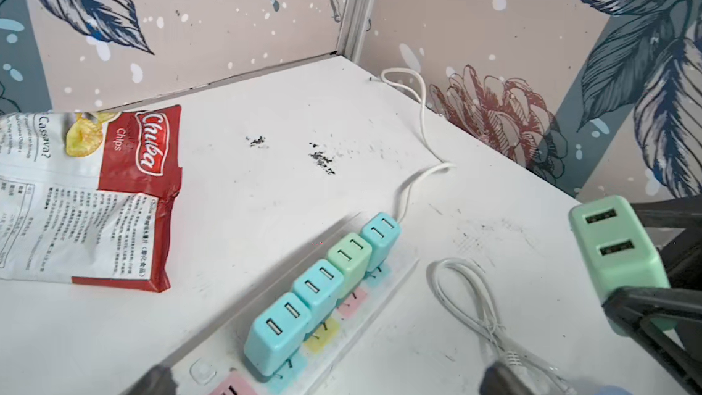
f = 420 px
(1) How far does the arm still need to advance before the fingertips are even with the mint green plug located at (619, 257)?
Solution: It's 7.4 centimetres.
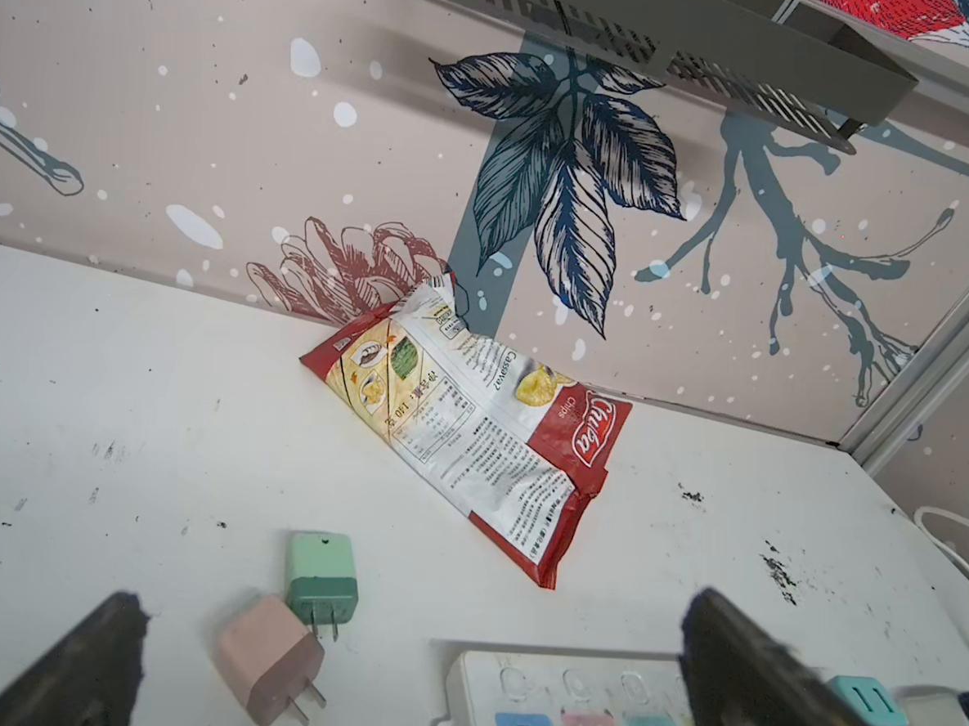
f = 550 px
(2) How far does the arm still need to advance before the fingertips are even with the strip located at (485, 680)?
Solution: It's 12.9 centimetres.
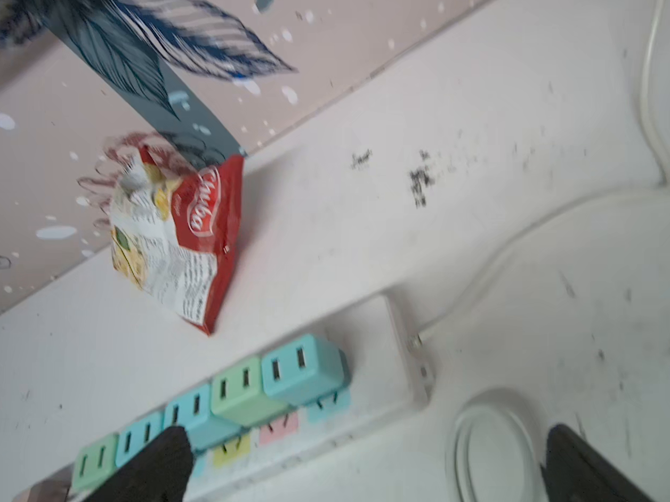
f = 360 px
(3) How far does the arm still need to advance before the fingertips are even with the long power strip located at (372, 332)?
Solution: It's 13.9 centimetres.
